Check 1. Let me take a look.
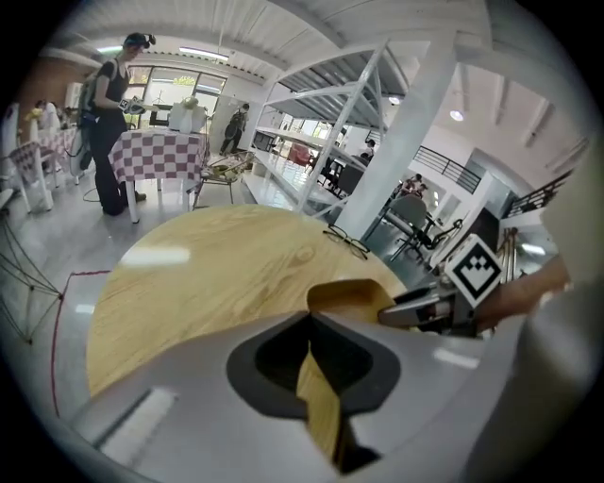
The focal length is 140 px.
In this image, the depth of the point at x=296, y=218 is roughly 15.5 inches.
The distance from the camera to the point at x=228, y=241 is 9.1 inches.
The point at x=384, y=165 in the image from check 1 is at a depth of 37.0 inches.
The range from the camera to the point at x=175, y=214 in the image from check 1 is 44.1 inches.
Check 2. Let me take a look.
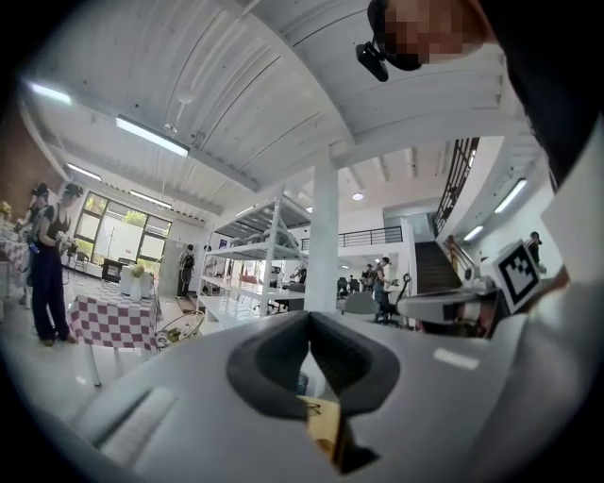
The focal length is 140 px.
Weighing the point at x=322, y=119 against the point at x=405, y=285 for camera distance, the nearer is the point at x=322, y=119.
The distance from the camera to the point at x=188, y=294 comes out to 151.4 inches.
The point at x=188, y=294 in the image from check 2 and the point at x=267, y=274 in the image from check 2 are 192.2 inches apart.
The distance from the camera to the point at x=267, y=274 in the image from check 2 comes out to 40.8 inches.
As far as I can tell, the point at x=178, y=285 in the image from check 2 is 141.2 inches from the camera.
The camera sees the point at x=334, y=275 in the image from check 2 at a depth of 53.6 inches.
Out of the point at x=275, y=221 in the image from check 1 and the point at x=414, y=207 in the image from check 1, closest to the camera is the point at x=275, y=221 in the image from check 1.
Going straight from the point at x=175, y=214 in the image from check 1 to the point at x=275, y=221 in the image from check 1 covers 58.1 inches.
